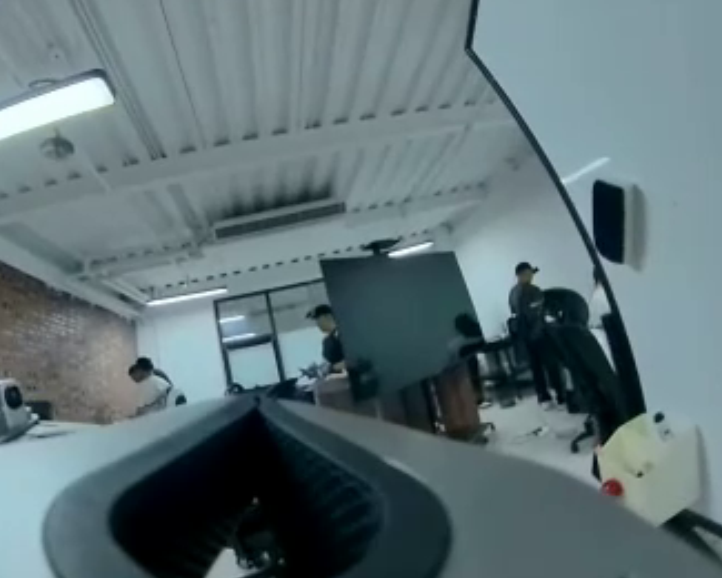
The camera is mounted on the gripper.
- Calculate the distance from pixel (x=398, y=263) to pixel (x=107, y=316). Give it in m. Digits only.
= 4.31
- Which one is more in the foreground, pixel (x=398, y=263) or pixel (x=107, y=316)?
= pixel (x=398, y=263)
- In this photo, does pixel (x=420, y=47) lie less than 0.94 meters from the point the shot was taken from? Answer yes or no.
= No
- In this picture, how far from the camera is pixel (x=307, y=163)? Give it in m. Digits only.
= 2.98
- How far is pixel (x=225, y=52) from me, looking through this camera? Give it in m. Digits only.
= 1.53
- Tell me the distance from the camera to pixel (x=512, y=241). Give it in m. Digits only.
= 4.73
- What's the z-distance of pixel (x=469, y=214) from the camera? Give it in m. Digits only.
= 5.39
